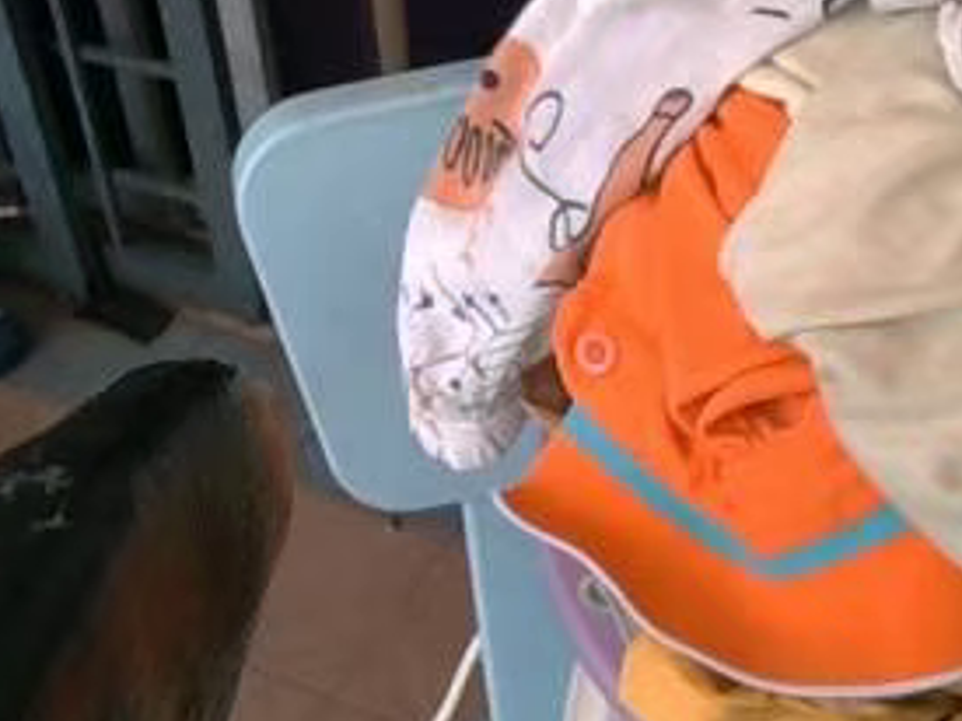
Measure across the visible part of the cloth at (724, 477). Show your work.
Real size ≈ 13.5 cm
Endpoints: (606, 233), (829, 692)
Size in the image = √((829 - 606)² + (692 - 233)²) = 510 px
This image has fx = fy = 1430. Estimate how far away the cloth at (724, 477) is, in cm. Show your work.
Depth = focal length · real size / size in the image = 1430 · 13.5 / 510 = 37.9 cm
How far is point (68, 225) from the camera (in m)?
1.348
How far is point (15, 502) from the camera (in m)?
0.074
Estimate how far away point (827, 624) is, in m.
0.330
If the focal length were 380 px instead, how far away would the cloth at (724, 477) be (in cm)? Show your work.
Depth = focal length · real size / size in the image = 380 · 13.5 / 510 = 10.1 cm
